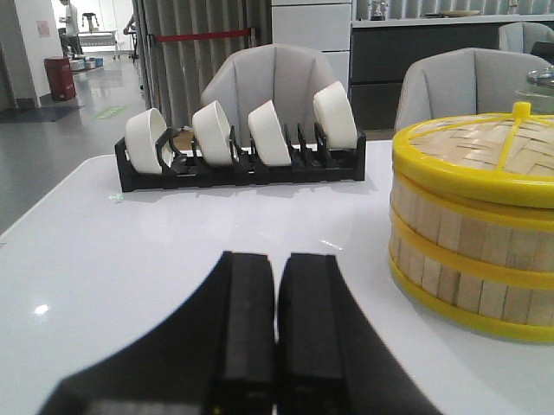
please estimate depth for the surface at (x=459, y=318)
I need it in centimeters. approx. 37.5 centimeters
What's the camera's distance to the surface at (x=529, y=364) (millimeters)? approx. 336 millimeters
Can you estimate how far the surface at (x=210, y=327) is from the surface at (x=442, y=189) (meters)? approx. 0.300 meters
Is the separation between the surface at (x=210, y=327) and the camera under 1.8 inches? no
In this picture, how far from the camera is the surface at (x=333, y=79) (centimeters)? approx. 146.6 centimeters
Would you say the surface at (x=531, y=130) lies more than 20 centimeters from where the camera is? yes
